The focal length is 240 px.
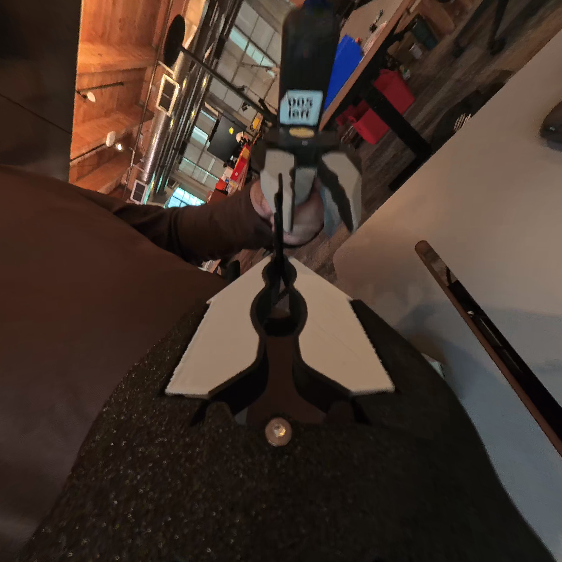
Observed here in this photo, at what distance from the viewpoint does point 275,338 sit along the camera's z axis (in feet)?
1.027

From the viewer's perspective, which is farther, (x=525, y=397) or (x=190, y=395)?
(x=525, y=397)

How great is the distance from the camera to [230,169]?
4.332 metres

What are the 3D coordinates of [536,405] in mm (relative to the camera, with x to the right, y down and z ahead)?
(222, 109, 206)

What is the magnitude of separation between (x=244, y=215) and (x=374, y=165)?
207.5 centimetres

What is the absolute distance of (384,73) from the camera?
1899 millimetres

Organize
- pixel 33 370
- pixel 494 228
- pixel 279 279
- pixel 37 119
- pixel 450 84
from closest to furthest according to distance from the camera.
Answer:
pixel 279 279 → pixel 33 370 → pixel 494 228 → pixel 450 84 → pixel 37 119

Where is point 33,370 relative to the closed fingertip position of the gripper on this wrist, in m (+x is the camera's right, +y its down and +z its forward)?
(-0.211, 0.090, 0.048)

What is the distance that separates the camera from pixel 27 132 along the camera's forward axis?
2238 mm

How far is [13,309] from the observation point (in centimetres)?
21.6

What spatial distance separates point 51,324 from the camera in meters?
0.221

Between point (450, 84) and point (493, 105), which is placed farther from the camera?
point (450, 84)

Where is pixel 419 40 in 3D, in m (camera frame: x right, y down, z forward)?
(1.147, -1.990, 1.951)

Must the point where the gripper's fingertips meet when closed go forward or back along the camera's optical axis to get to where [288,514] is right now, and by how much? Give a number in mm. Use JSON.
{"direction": "back", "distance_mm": 112}

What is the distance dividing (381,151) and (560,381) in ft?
7.438

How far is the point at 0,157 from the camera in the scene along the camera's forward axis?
7.843 feet

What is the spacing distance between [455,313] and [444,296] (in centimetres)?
2.8

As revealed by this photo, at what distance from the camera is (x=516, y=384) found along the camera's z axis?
0.713 feet

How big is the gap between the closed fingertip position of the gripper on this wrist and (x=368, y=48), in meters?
1.551

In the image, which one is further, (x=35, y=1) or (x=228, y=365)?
(x=35, y=1)

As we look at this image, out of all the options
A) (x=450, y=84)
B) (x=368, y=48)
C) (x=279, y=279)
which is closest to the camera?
(x=279, y=279)

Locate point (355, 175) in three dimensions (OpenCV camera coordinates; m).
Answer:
(0.058, -0.082, 0.184)

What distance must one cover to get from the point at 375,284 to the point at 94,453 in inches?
16.51

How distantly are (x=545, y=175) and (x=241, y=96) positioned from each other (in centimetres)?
294.2

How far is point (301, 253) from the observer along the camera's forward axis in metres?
2.504

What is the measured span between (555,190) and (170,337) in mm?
390

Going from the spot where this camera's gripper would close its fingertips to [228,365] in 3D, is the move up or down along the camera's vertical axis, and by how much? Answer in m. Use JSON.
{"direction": "down", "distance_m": 0.039}
